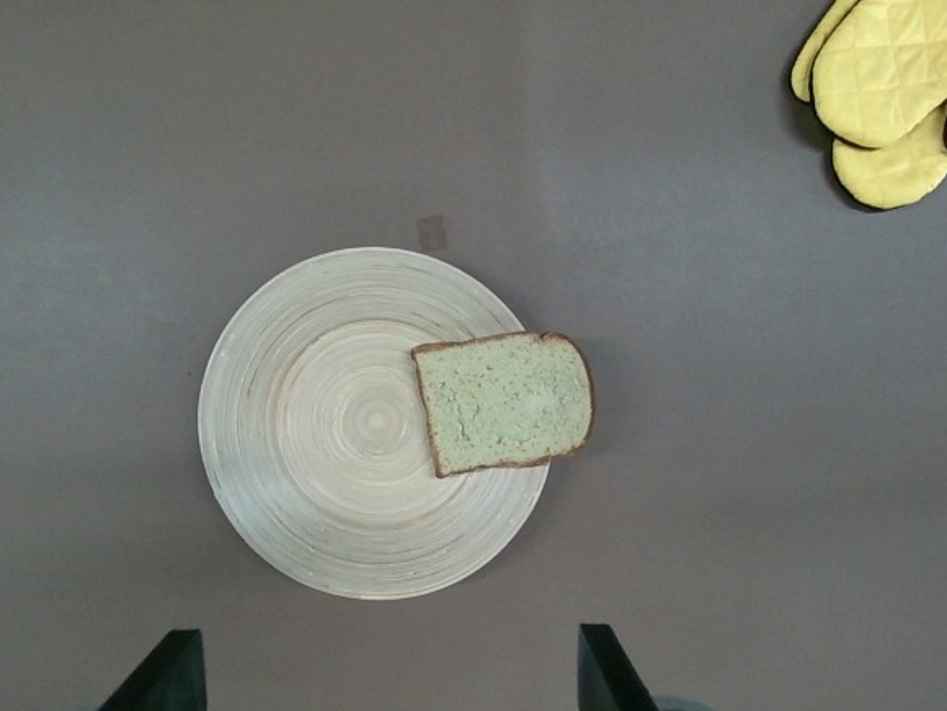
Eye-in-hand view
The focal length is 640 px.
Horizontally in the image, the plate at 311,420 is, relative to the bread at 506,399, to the left.
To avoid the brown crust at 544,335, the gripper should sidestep left.
